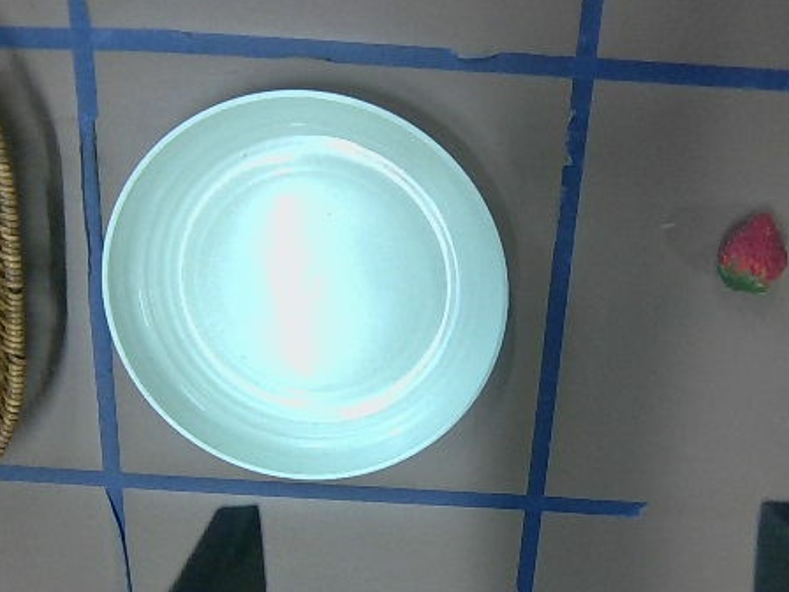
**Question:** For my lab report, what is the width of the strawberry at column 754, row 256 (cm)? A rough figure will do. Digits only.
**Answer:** 3

